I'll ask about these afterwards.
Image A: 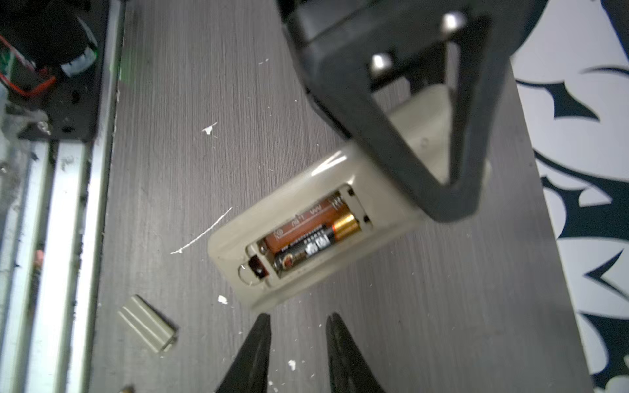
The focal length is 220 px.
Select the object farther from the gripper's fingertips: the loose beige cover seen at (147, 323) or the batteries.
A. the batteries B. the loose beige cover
B
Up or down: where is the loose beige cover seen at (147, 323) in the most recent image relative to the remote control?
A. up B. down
B
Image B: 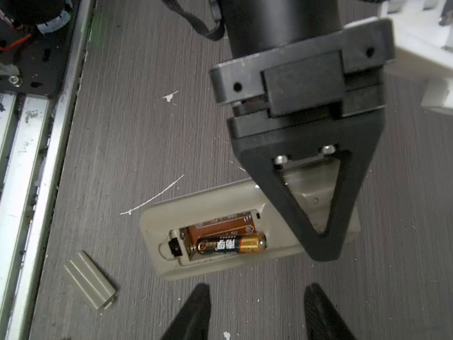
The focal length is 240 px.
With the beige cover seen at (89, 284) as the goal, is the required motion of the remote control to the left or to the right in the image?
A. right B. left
B
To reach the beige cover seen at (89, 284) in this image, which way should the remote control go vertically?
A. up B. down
B
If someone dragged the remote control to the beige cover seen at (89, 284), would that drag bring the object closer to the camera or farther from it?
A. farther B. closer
A
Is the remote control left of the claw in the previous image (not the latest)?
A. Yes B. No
A
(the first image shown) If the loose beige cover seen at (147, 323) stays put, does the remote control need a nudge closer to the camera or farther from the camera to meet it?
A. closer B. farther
B
